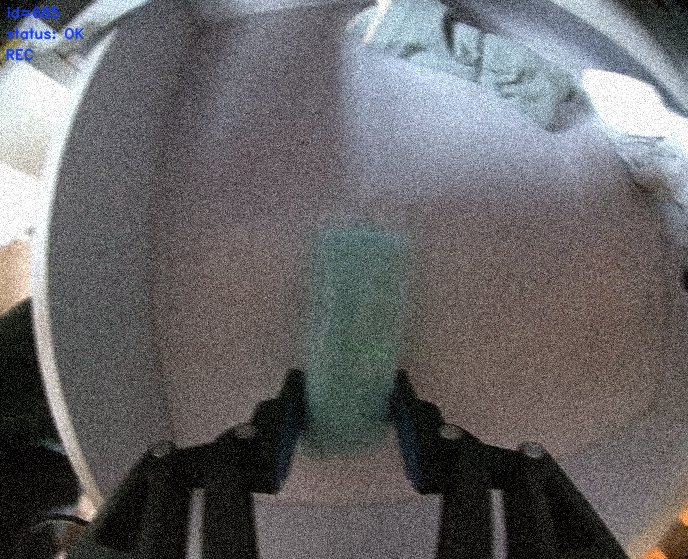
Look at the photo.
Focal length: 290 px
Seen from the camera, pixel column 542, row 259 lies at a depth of 0.125 m.
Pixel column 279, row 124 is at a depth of 0.120 m.
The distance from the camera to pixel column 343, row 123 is 0.121 m.
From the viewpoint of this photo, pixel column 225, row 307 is 0.119 m away.
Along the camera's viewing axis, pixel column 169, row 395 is 0.118 m out.
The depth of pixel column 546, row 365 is 0.125 m.
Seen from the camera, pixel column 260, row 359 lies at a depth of 0.120 m.
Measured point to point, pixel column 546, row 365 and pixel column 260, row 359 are 0.152 m apart.
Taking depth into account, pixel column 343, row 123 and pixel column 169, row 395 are 0.161 m apart.
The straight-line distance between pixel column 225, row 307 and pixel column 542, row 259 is 0.160 m.
